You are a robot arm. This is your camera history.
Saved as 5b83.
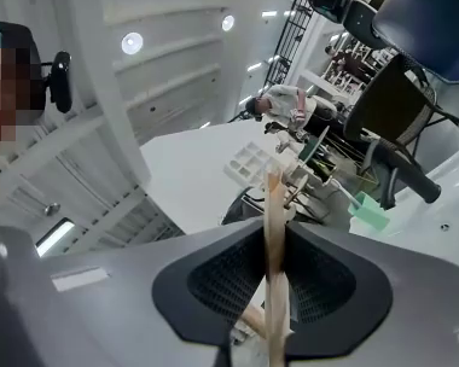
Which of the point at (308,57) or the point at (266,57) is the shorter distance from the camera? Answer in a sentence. Of the point at (308,57) and the point at (266,57), the camera is closer to the point at (308,57).
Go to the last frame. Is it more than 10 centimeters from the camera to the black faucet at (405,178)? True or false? True
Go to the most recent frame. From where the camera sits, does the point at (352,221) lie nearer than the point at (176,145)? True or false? True
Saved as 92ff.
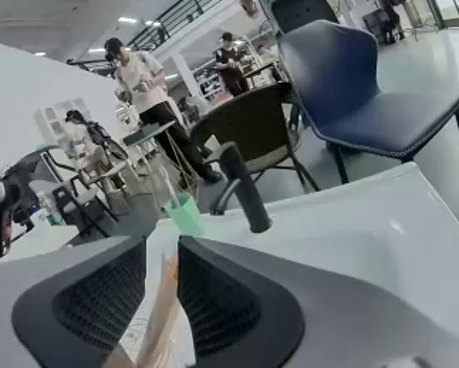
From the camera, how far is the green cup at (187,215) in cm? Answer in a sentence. As far as I can tell, the green cup at (187,215) is 46 centimeters from the camera.
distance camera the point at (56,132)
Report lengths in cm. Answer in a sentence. In this image, the depth of the point at (56,132) is roughly 271 centimeters.
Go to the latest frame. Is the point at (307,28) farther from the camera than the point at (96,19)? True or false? False
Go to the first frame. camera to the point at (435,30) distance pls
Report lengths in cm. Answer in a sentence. The estimated depth of the point at (435,30) from the camera is 23 centimeters.
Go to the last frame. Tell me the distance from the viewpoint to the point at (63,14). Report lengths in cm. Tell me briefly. The point at (63,14) is at a depth of 365 centimeters.
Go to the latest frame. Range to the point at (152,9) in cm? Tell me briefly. The depth at the point at (152,9) is 460 centimeters.
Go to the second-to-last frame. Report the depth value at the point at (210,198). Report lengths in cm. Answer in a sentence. The point at (210,198) lies at roughly 347 centimeters from the camera.
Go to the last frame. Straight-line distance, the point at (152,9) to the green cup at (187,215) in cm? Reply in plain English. Straight-line distance, the point at (152,9) to the green cup at (187,215): 677 centimeters.
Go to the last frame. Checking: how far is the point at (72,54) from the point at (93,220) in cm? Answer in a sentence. Between the point at (72,54) and the point at (93,220), the distance is 646 centimeters.
